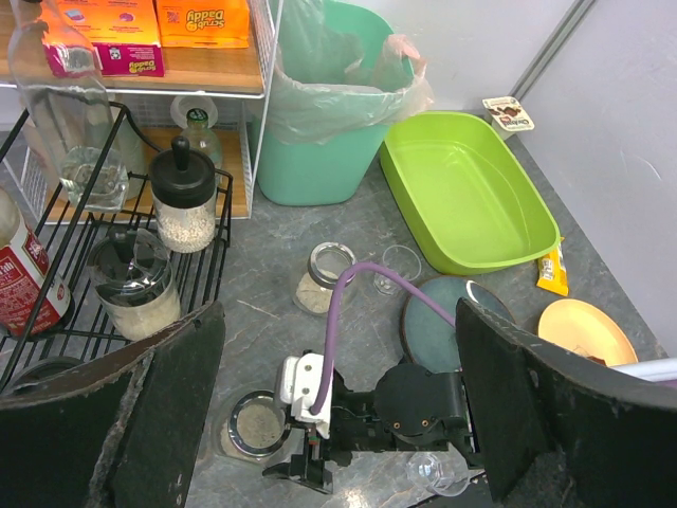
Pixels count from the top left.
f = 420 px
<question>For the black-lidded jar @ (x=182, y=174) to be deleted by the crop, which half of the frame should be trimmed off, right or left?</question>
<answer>left</answer>
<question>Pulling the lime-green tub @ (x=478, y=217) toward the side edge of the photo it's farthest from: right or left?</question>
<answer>left</answer>
